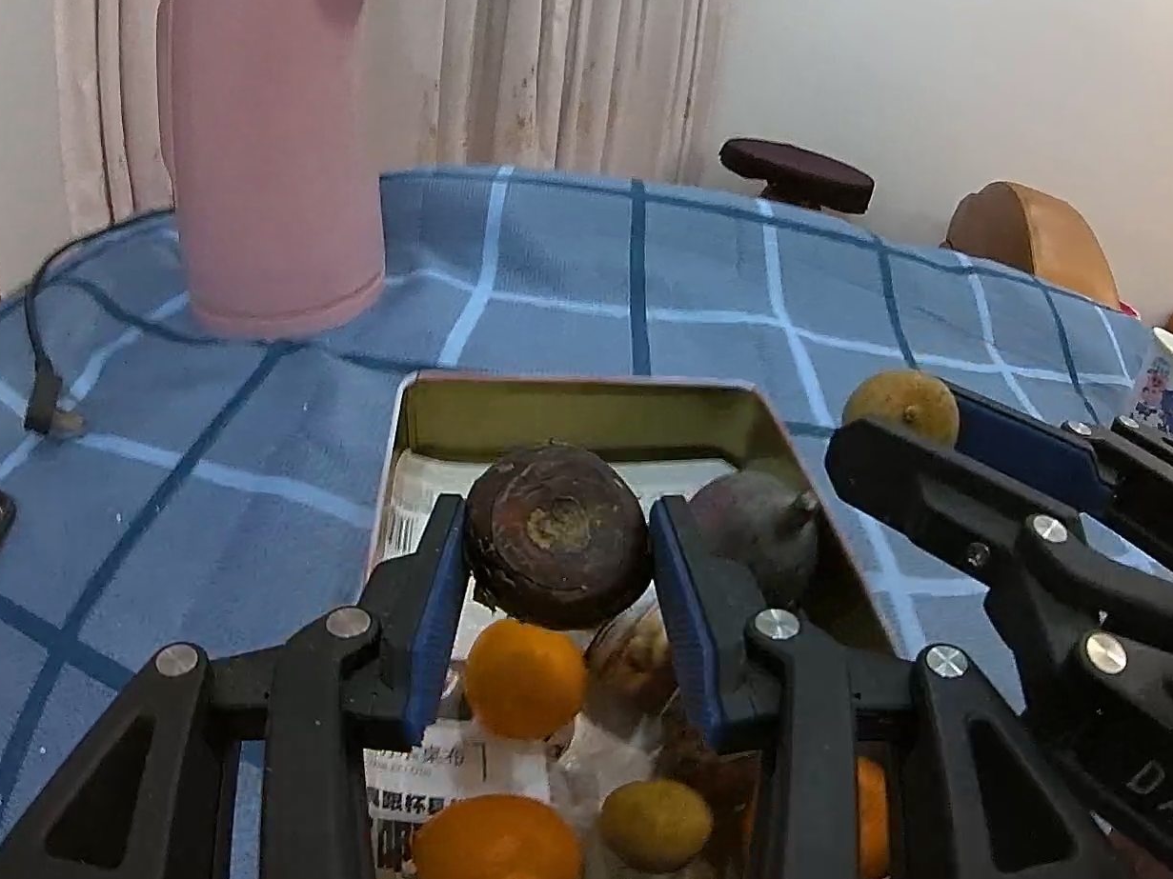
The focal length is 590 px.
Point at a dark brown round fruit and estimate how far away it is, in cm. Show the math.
Location: (556, 549)
Edges: (467, 548), (646, 526)
Size in the image = √((646 − 467)² + (548 − 526)²) = 180 px
Physical size ≈ 3.4 cm
Distance = focal length × physical size ÷ size in the image = 590 × 3.4 ÷ 180 = 11.1 cm
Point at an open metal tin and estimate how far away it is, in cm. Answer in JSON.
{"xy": [579, 408], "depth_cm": 23.7}
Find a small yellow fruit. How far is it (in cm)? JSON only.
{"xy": [656, 825], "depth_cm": 10.9}
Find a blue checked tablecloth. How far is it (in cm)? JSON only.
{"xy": [741, 296], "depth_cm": 39.4}
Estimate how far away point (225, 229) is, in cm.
28.1
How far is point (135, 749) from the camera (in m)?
0.05
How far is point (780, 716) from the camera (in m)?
0.06
